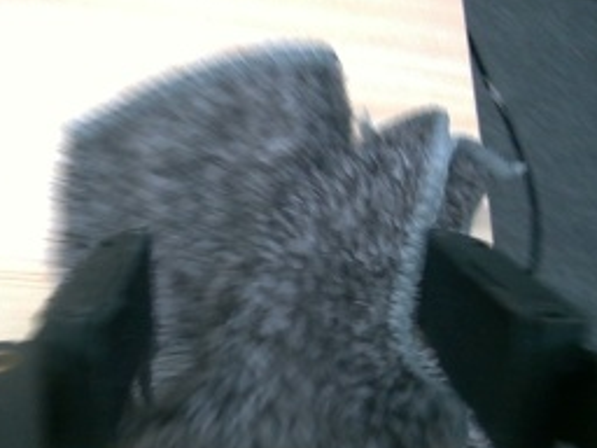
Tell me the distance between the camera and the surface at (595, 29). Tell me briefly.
Approximately 1.176 metres.
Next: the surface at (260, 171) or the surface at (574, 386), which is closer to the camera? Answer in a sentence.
It's the surface at (574, 386).
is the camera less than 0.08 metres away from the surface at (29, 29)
No.
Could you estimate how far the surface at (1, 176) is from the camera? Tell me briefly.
Depth: 0.160 metres.
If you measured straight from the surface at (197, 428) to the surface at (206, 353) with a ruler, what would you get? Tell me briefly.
0.025 metres
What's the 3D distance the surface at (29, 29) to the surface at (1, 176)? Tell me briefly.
About 0.064 metres.
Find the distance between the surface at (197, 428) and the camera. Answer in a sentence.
I'd estimate 0.135 metres.
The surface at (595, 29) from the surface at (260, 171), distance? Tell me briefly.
Close to 1.253 metres.
